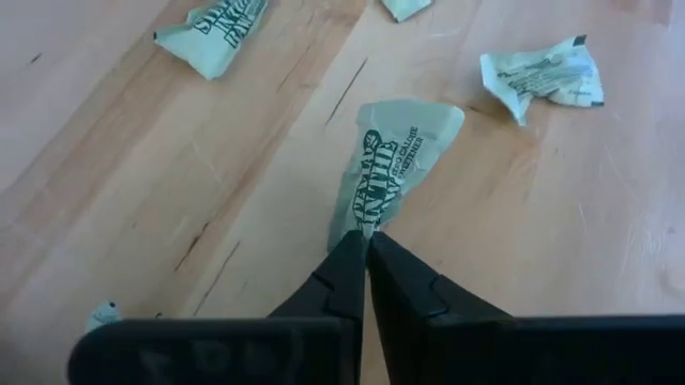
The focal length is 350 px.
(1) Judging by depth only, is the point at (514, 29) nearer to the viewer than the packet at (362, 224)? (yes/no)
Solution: no
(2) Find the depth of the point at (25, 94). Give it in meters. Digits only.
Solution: 0.122
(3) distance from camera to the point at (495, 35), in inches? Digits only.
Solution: 6.0
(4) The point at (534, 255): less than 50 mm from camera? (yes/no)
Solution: no
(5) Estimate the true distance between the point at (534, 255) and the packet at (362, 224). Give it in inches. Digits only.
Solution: 2.4
